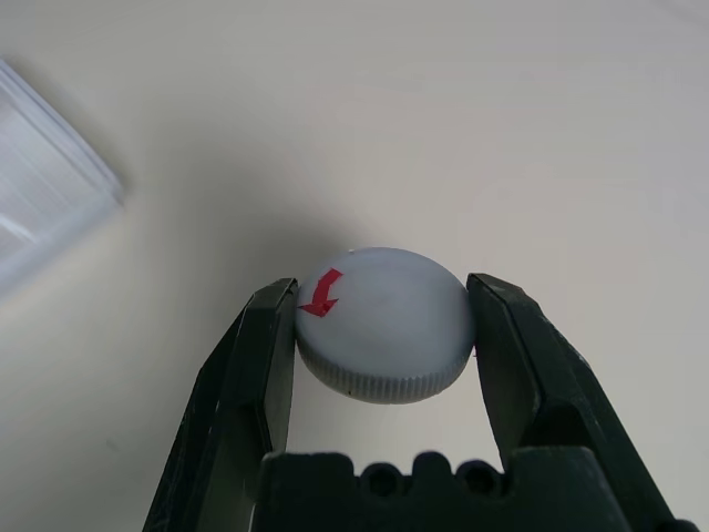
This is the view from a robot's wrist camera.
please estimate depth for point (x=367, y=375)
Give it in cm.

It's about 10.4 centimetres away.

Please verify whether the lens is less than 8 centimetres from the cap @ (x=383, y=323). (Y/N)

N

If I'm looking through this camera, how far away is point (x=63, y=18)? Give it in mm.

The depth is 278 millimetres.

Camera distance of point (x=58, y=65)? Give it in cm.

Point (x=58, y=65) sits about 26.5 centimetres away.

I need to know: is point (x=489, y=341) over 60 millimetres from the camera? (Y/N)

Y

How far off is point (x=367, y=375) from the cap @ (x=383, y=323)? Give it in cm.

Around 1.5 centimetres.

